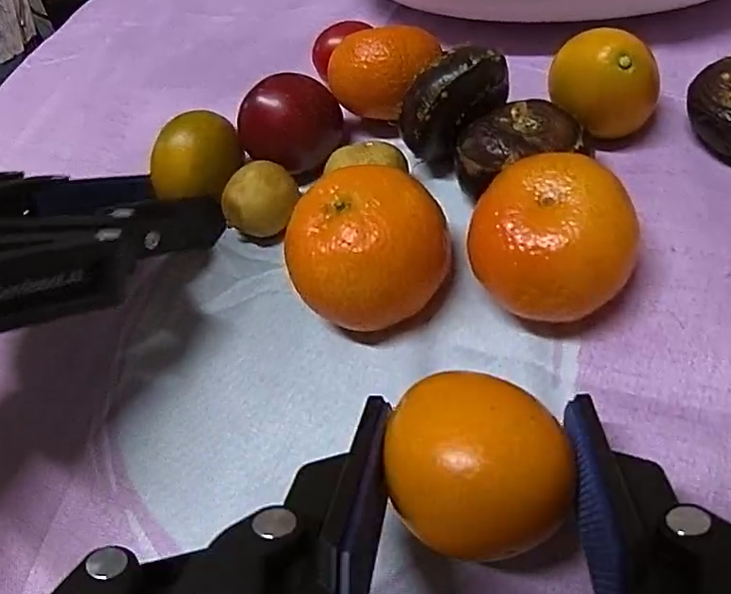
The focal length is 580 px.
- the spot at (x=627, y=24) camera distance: 21.4cm
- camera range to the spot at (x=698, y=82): 15.9cm
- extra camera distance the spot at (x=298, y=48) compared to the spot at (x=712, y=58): 9.6cm
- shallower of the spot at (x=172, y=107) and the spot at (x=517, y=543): the spot at (x=517, y=543)
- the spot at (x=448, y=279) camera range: 16.8cm
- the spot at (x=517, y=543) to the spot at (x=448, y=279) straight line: 8.8cm
